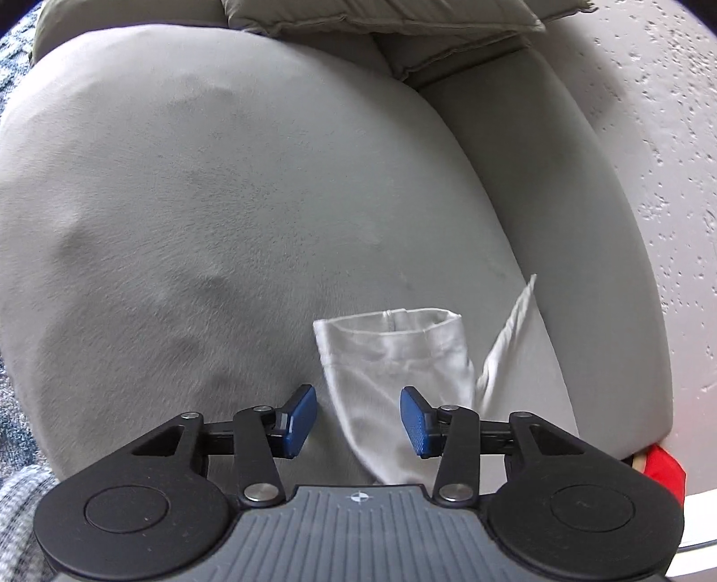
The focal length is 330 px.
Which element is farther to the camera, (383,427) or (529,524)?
(383,427)

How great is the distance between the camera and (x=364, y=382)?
184mm

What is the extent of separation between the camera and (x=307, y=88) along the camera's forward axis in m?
0.24

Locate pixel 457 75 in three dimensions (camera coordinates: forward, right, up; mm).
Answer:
(475, 172, 430)

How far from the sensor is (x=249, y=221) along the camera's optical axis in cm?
16.9

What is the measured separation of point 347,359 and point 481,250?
270 mm

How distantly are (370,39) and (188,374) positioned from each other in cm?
54.3

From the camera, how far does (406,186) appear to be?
0.986 ft

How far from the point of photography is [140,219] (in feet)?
0.42

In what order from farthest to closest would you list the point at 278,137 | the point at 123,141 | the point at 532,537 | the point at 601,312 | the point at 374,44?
the point at 601,312 > the point at 374,44 > the point at 278,137 > the point at 123,141 > the point at 532,537

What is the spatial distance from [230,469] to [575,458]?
0.401 feet

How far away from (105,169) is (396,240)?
0.689ft

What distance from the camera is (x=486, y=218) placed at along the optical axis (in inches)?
17.11

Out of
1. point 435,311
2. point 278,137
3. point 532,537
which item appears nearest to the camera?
point 532,537

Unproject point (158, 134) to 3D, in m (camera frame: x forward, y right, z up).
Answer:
(0.141, -0.115, 0.099)

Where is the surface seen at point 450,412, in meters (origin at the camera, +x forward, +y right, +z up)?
(0.102, 0.028, -0.033)

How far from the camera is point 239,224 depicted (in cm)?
16.5

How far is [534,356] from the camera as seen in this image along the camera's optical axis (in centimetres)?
41.9

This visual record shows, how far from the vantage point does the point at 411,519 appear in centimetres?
5.2

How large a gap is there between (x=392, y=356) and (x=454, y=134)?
467 mm

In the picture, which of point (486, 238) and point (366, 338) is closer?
point (366, 338)

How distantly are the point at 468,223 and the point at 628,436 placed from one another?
587mm

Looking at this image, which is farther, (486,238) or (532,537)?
(486,238)
